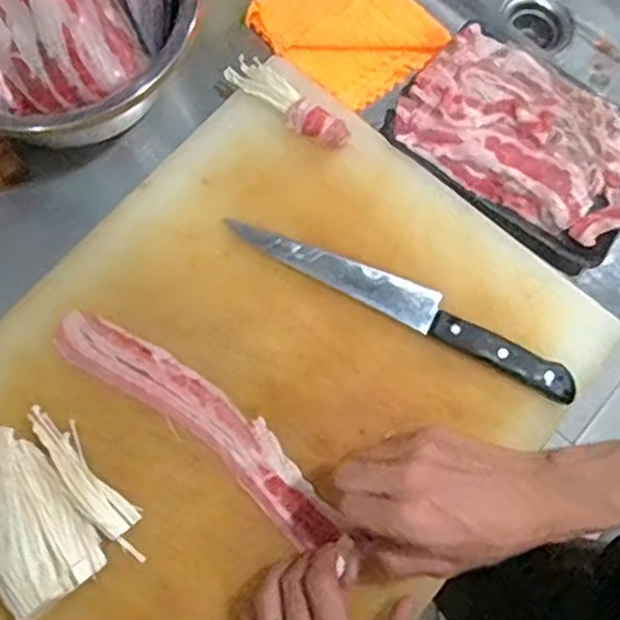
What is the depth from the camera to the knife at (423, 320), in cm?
60.8
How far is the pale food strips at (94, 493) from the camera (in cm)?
56.2
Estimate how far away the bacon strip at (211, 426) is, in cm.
57.9
